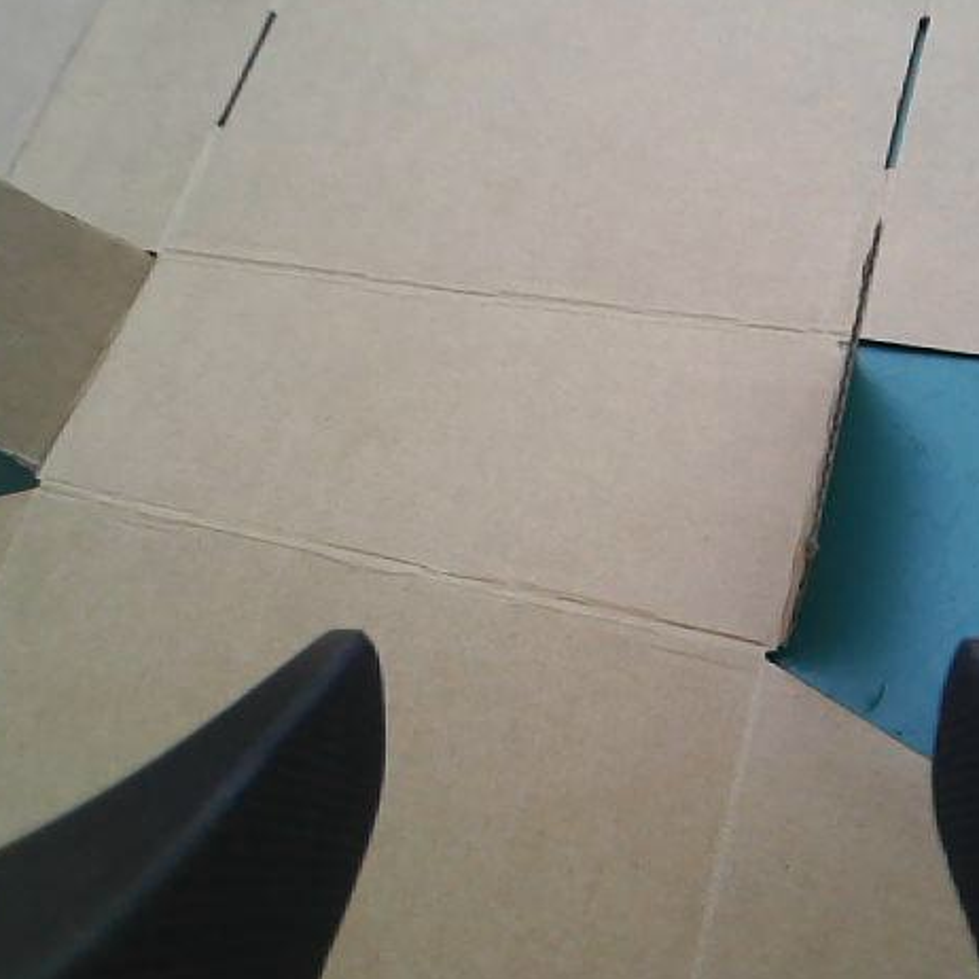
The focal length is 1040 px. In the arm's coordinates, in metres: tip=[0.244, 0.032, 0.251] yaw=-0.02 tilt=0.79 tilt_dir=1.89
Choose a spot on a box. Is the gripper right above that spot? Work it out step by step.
Box: pixel (505, 399)
Going straight down, the gripper lands at: (851, 788)
Error right in the image ≈ -0.106 m
Error up in the image ≈ 0.121 m
Image right, in the arm's axes = (cos(yaw), sin(yaw)) = (cos(-0.02), sin(-0.02)) = (1.000, -0.020)
Image up, in the arm's axes = (-sin(yaw), cos(yaw)) = (0.020, 1.000)
Move = error right × image right + error up × image up = -0.106 × (1.000, -0.020) + 0.121 × (0.020, 1.000) = (-0.104, 0.123) m
Target = tip + move = (0.244, 0.032) + (-0.104, 0.123) = (0.140, 0.155) m
Length of the move = √((-0.104)² + 0.123²) = 0.161 m
Lined up (within 0.02 m)? 0.161 ≥ 0.02, so no
